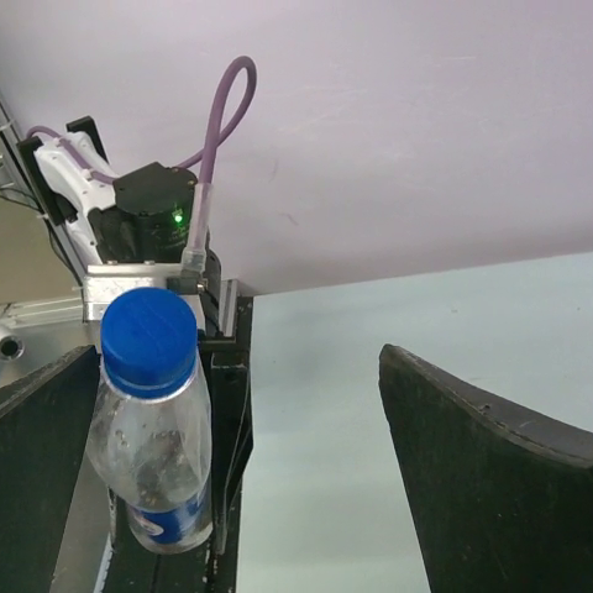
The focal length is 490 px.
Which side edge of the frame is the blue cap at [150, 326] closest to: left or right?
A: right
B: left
B: left
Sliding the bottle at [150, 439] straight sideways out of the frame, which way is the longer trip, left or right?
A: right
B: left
A: right
